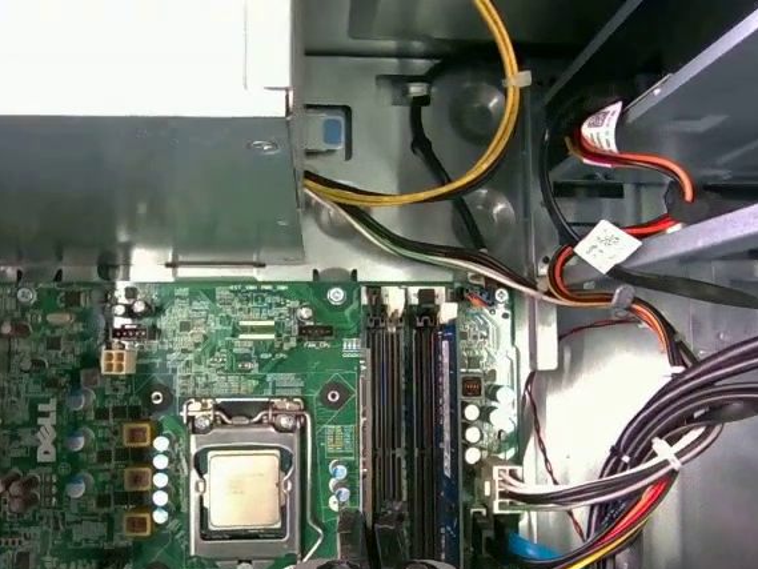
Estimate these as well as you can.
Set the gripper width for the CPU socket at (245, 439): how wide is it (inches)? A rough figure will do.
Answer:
Around 2 inches
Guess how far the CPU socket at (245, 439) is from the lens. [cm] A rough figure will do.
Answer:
Around 22 centimeters
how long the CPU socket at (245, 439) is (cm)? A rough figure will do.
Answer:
Around 7 centimeters
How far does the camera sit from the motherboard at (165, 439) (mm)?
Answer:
Around 216 millimeters
